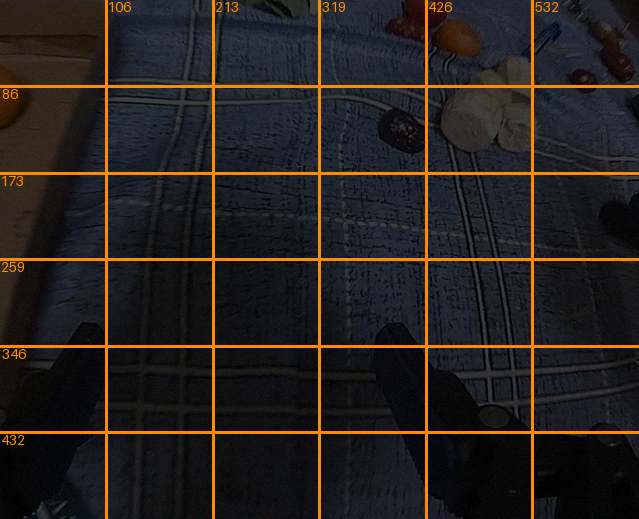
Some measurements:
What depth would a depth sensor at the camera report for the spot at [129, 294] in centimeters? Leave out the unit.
16.0

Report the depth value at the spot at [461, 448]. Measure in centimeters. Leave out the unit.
7.3

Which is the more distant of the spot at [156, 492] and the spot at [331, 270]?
spot at [331, 270]

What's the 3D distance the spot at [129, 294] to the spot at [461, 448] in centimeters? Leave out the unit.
13.6

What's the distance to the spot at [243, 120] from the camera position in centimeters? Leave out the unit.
20.6

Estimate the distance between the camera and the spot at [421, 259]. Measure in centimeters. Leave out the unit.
20.3

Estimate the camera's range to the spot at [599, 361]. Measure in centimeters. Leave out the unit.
20.7

